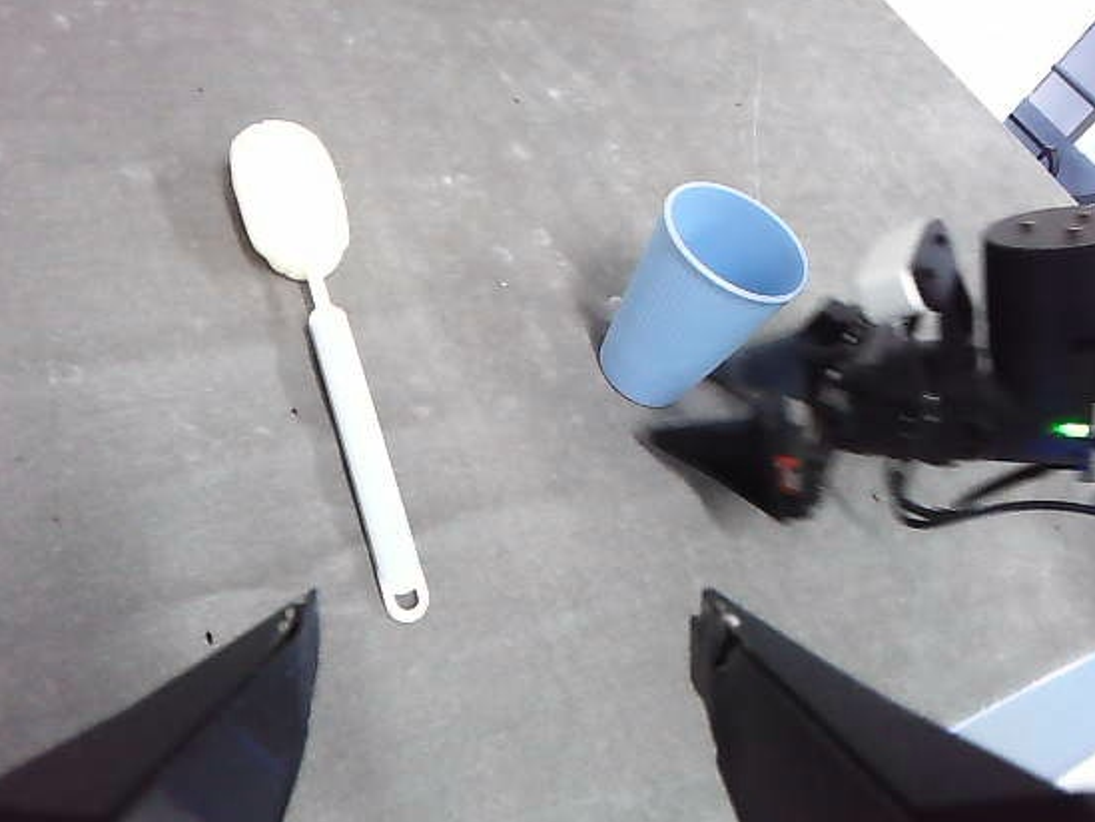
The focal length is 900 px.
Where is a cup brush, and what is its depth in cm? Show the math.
Position in the image: (336, 360)
Endpoints: (263, 122), (428, 587)
Apparent span = sqrt((428 - 263)**2 + (587 - 122)**2) = 493 px
True span ~ 25.1 cm
Depth = focal length * true span / apparent span = 900 * 25.1 / 493 = 45.8 cm
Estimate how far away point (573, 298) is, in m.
0.55
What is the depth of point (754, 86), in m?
0.80
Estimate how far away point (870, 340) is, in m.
0.42
